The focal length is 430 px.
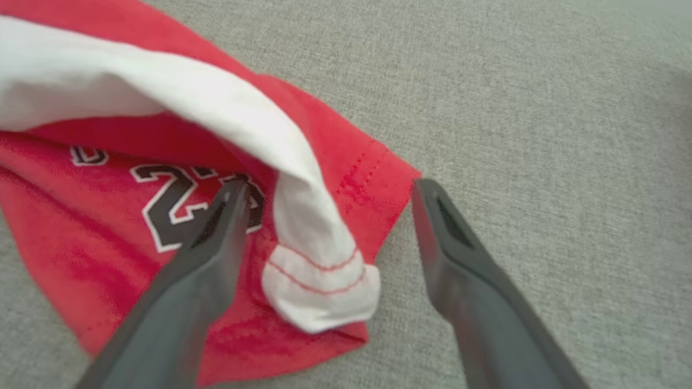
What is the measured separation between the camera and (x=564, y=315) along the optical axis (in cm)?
13.5

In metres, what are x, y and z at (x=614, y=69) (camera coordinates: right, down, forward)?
(0.137, -0.064, 0.220)

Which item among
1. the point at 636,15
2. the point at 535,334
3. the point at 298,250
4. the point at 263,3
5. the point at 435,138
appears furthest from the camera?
the point at 636,15

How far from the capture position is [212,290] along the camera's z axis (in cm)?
8.1

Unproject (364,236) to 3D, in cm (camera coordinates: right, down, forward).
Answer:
(0.5, 1.2, 12.4)

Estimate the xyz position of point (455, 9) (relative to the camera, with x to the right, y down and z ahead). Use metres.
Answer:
(0.061, -0.103, 0.231)

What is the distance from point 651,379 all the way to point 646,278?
0.033m

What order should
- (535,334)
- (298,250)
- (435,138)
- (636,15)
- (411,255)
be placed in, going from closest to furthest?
(535,334)
(298,250)
(411,255)
(435,138)
(636,15)

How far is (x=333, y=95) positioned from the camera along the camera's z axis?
17.1cm

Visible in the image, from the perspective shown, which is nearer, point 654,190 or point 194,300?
point 194,300

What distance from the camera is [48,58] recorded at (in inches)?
3.59

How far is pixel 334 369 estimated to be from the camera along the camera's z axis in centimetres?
11.6

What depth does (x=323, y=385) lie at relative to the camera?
11.4 centimetres

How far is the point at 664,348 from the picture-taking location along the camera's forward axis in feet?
0.442

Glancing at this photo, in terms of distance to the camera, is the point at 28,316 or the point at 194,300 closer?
the point at 194,300

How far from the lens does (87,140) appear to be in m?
0.110

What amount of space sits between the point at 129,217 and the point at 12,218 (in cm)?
3.4

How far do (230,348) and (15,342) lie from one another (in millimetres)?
57

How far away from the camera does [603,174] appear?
171 millimetres

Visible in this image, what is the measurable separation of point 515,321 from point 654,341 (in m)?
0.093

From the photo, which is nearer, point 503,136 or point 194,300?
point 194,300

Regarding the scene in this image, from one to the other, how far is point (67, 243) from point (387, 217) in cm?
8.9

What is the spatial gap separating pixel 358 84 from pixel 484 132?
0.178 feet
